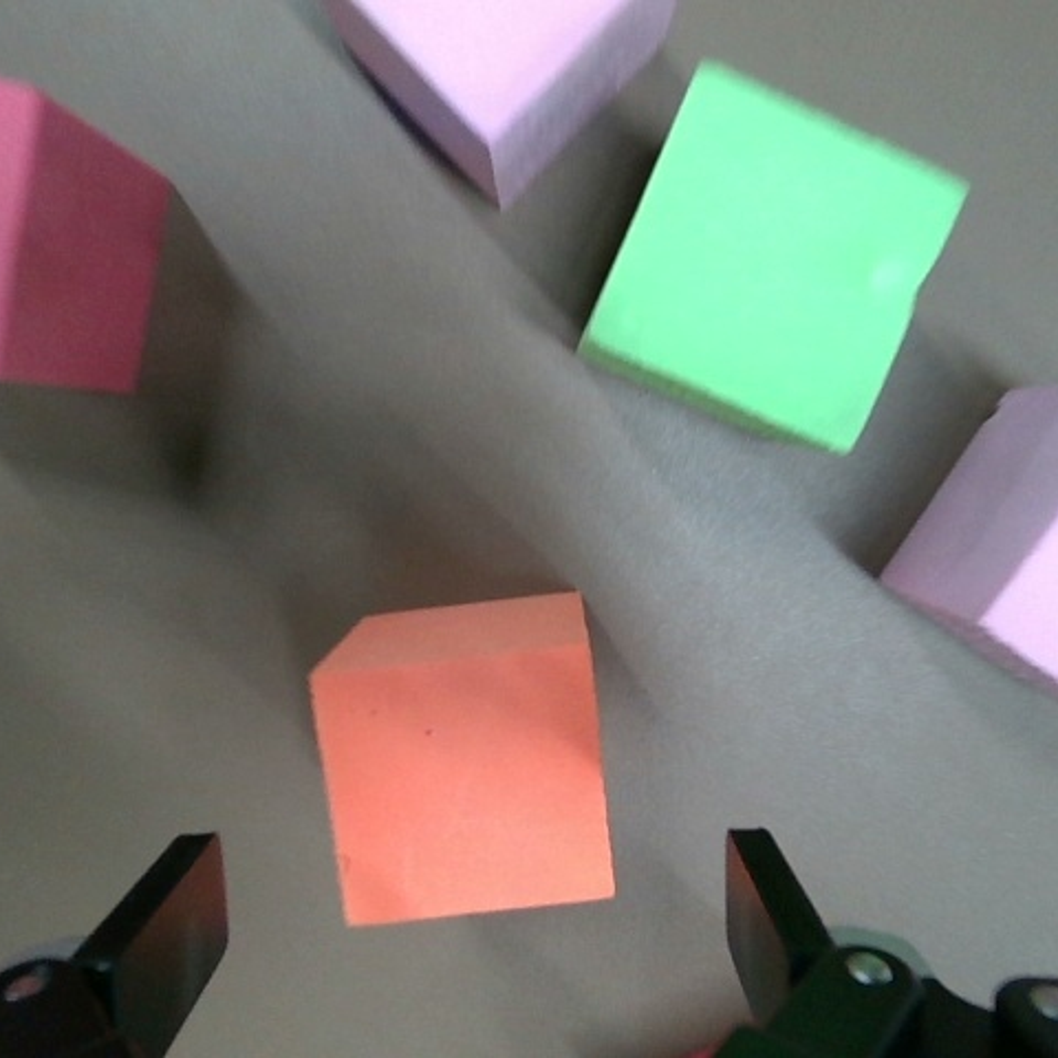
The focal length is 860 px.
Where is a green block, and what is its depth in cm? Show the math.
Location: (785, 236)
Edge pixels: (640, 206), (908, 320)
Size in the image = √((908 - 640)² + (320 - 206)²) = 291 px
Physical size ≈ 5.8 cm
Distance = focal length · physical size / size in the image = 860 · 5.8 / 291 = 17.1 cm
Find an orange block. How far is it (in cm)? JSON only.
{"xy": [452, 710], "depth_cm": 18.0}
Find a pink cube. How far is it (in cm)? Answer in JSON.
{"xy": [497, 78], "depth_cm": 16.7}
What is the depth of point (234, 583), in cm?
24.1
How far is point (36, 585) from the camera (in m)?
0.24
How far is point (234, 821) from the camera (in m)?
0.25
